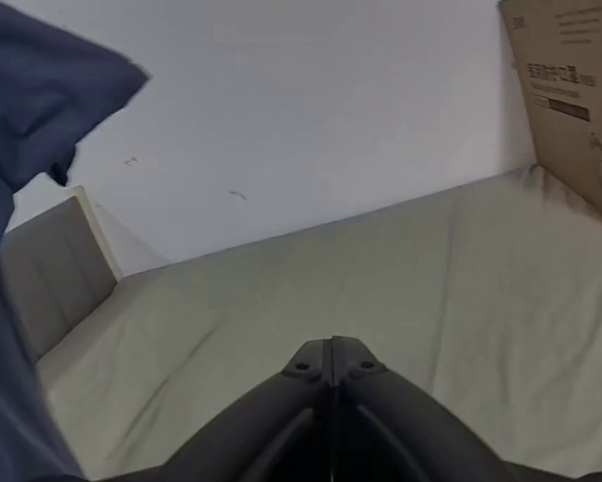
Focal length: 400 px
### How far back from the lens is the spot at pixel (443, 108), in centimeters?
Around 104.6 cm.

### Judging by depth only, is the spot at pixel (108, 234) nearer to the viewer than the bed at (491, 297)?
No

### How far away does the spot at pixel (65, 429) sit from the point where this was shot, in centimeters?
Somewhere near 65.7 cm.

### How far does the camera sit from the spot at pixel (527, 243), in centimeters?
It's about 71.3 cm away.

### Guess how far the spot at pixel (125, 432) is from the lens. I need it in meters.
Its depth is about 0.614 m.

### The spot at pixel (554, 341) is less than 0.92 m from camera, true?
Yes

